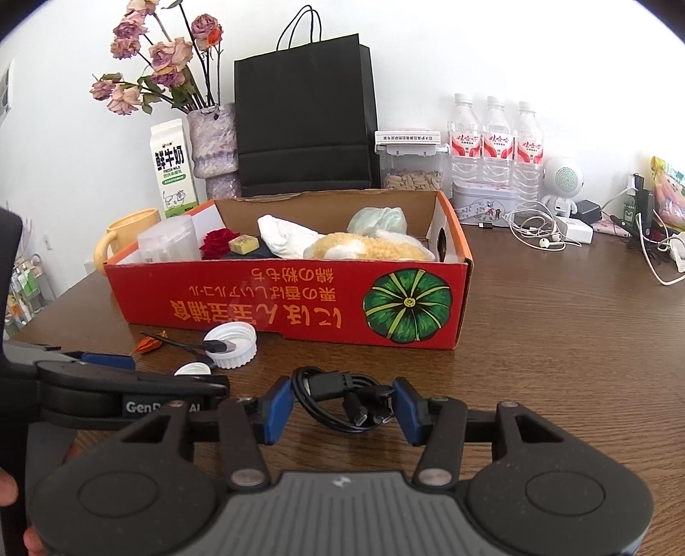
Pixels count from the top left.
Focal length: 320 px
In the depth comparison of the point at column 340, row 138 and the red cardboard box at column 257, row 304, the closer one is the red cardboard box at column 257, row 304.
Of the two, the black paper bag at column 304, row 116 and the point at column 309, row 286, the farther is the black paper bag at column 304, row 116.
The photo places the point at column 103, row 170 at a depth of 76 cm.
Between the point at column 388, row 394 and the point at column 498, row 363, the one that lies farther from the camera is the point at column 498, row 363.
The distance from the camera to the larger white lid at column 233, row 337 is 23 cm.
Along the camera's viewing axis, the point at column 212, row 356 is 22 cm out.
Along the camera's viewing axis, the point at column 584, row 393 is 17 cm out.
